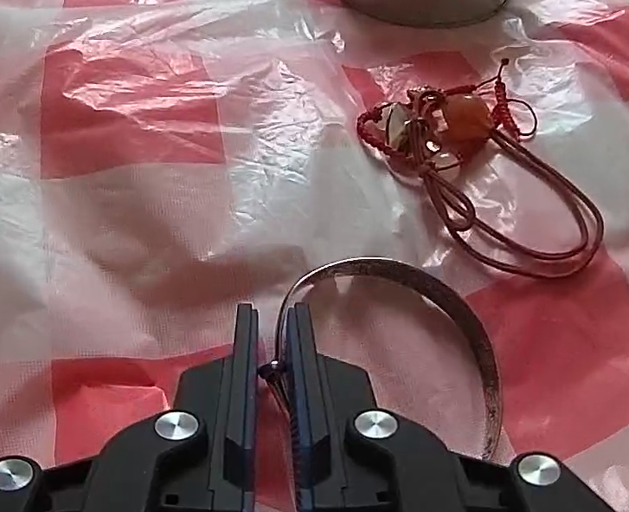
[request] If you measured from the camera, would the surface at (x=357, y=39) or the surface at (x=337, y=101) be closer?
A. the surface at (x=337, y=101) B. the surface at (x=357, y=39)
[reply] A
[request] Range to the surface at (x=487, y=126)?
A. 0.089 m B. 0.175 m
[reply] B
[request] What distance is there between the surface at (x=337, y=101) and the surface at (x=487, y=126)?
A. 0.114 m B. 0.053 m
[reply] B
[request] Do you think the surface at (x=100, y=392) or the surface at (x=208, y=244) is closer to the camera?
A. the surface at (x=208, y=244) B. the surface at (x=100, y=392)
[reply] B
